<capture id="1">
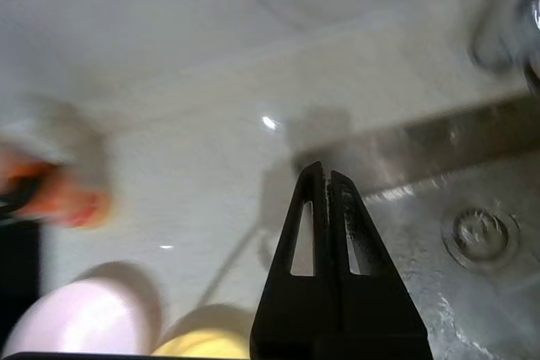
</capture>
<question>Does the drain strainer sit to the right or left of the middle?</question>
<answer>right</answer>
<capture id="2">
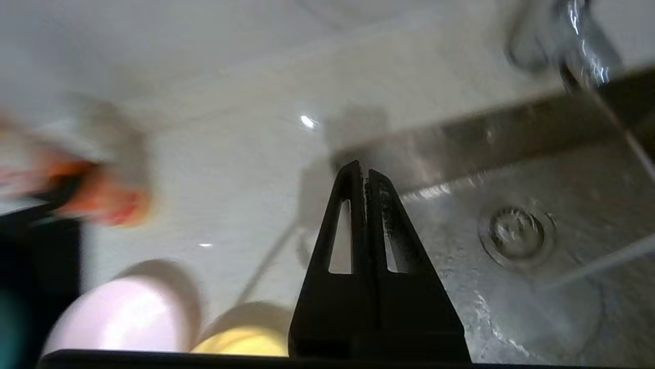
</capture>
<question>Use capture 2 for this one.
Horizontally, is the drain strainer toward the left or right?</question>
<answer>right</answer>
